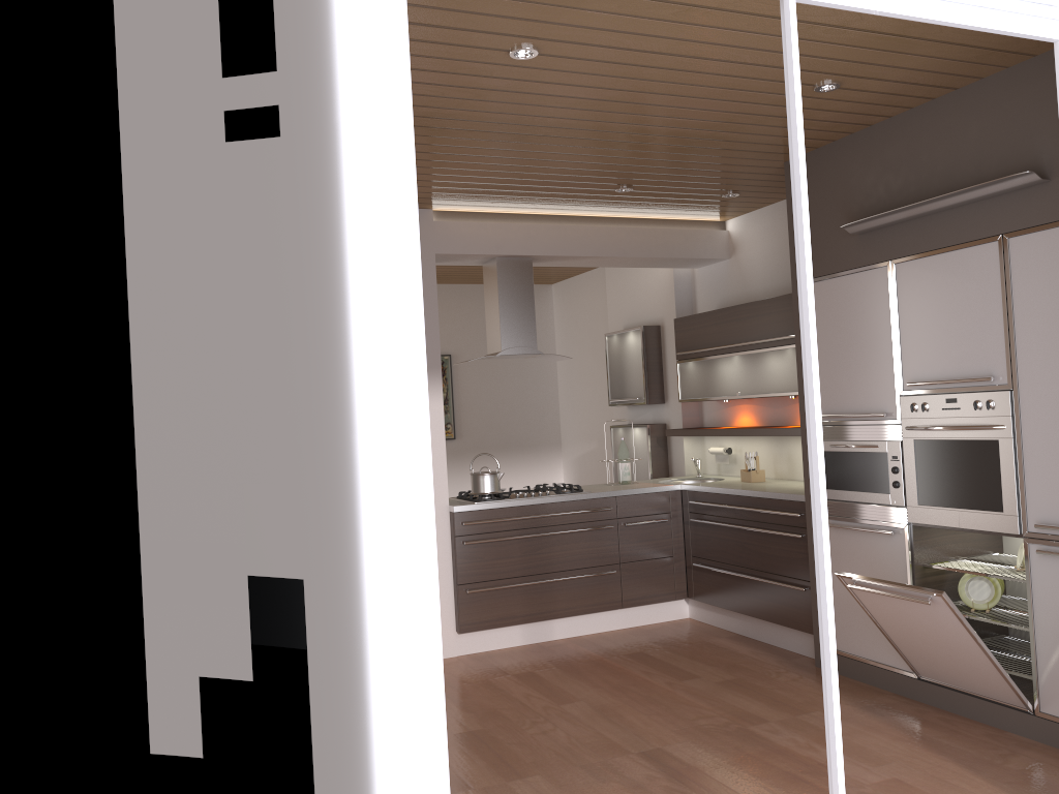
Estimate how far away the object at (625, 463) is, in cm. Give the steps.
Endpoints: (622, 437), (622, 483)
Real size ≈ 31.8 cm
Size in pixels = 483 - 437 = 46 px
Focal length ≈ 920 px
Depth = focal length * real size / size in pixels = 920 * 31.8 / 46 = 636.0 cm
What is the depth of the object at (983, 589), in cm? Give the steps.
Endpoints: (957, 589), (1003, 589)
Real size ≈ 20.8 cm
Size in pixels = 1003 - 957 = 46 px
Depth = focal length * real size / size in pixels = 920 * 20.8 / 46 = 416.0 cm
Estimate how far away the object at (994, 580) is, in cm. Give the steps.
Endpoints: (965, 573), (1004, 590)
Real size ≈ 19.6 cm
Size in pixels = sqrt((1004 - 965)^2 + (590 - 573)^2) = 43 px
Depth = focal length * real size / size in pixels = 920 * 19.6 / 43 = 419.3 cm
